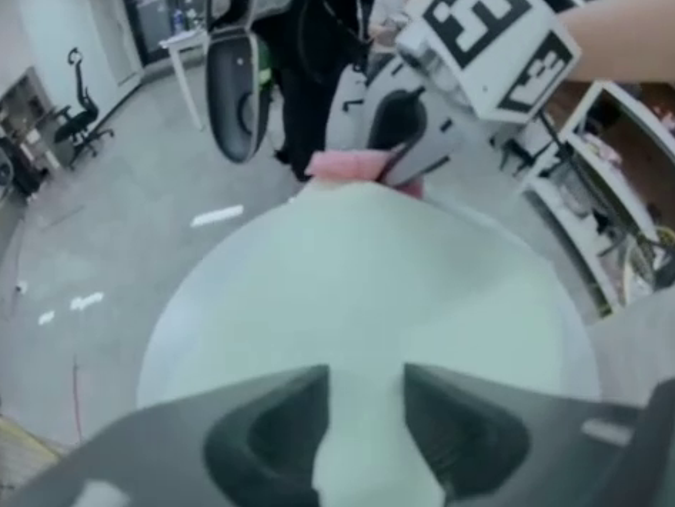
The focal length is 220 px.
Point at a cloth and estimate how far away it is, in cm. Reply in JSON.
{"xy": [344, 167], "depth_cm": 17.0}
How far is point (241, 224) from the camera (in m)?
1.019
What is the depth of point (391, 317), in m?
0.136
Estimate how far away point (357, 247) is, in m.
0.147
